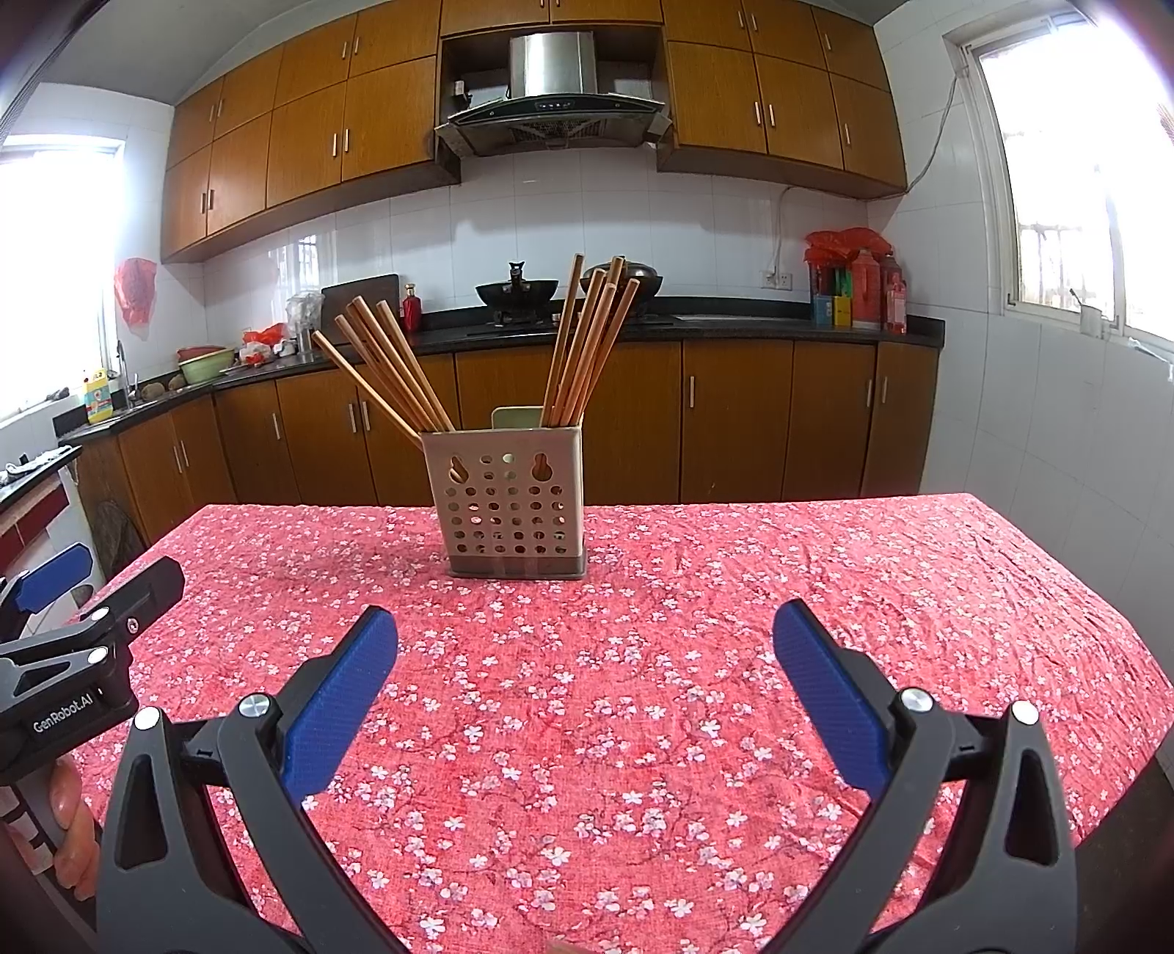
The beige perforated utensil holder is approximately 12.7 centimetres in width.
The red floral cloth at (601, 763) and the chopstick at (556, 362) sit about 26.4 centimetres from each other.
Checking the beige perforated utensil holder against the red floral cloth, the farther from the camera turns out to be the beige perforated utensil holder.
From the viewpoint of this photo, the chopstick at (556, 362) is 31.6 centimetres away.
